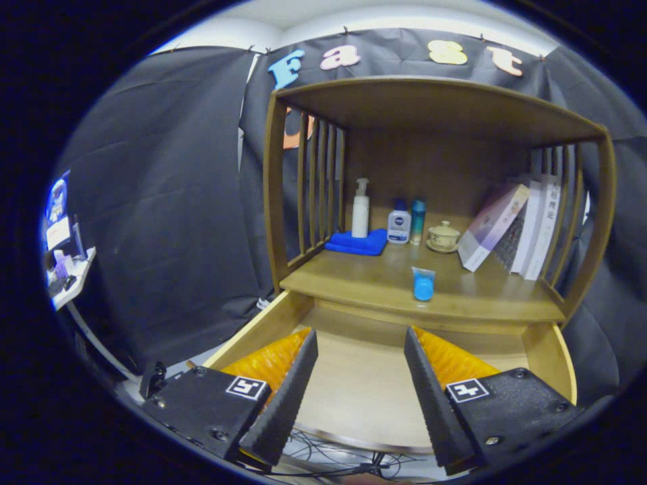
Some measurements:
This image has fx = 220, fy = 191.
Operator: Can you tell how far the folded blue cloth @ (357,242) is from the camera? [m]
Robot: Somewhere near 0.519 m.
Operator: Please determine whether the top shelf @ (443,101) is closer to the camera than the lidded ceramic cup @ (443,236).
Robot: yes
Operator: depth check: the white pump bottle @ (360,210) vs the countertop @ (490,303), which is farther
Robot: Looks like the white pump bottle.
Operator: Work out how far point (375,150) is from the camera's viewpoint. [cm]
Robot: 54.5 cm.
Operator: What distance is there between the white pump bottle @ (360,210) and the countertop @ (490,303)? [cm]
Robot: approx 41.3 cm
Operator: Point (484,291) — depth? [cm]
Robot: It's roughly 30.4 cm from the lens.
